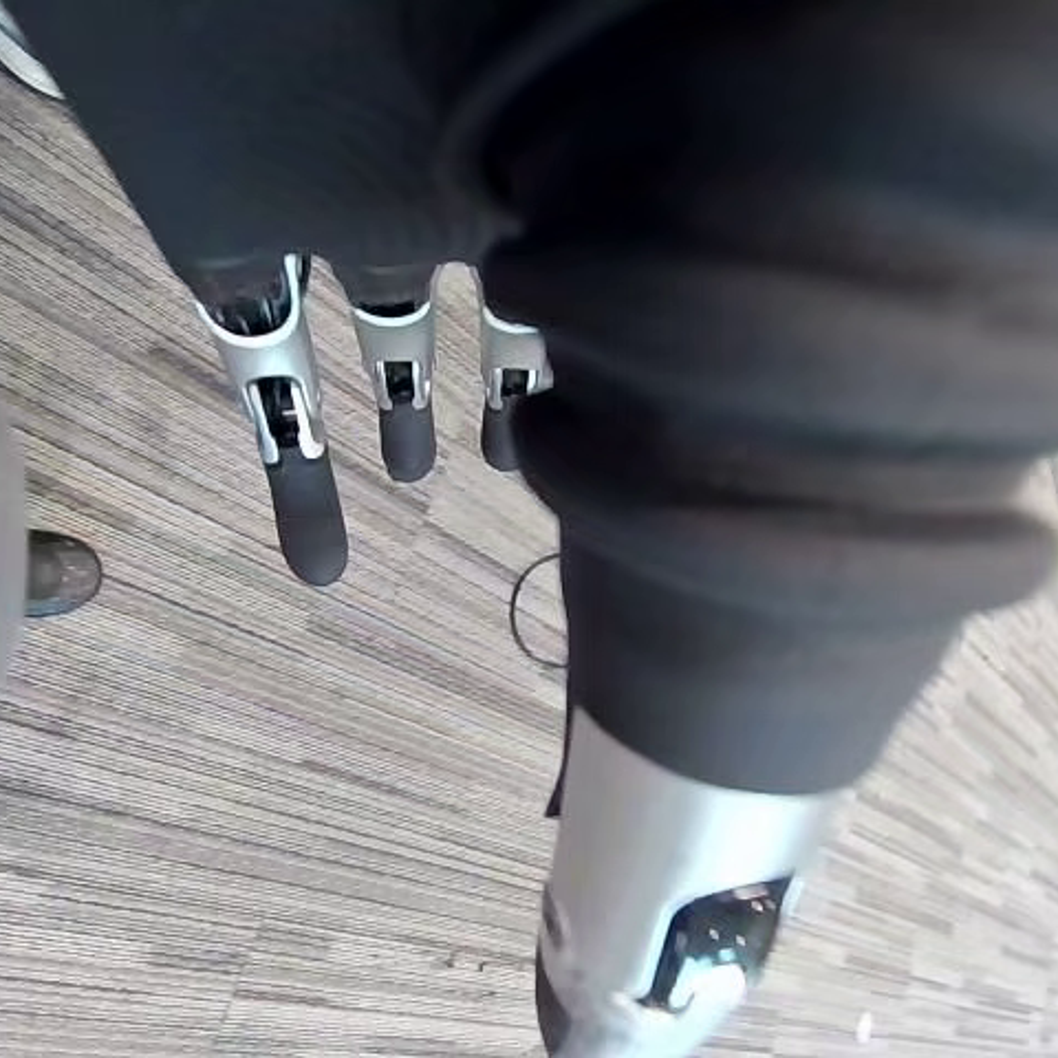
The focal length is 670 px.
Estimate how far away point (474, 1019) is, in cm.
76.5
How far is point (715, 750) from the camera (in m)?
0.071
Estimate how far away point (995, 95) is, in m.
0.045
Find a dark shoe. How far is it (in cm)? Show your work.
Position in the image: (65, 571)
Edges: (61, 613), (66, 536)
Size in pixels = √((66 − 61)² + (613 − 536)²) = 77 px
True size ≈ 6.0 cm
Depth = focal length × true size / size in pixels = 670 × 6.0 / 77 = 52.2 cm
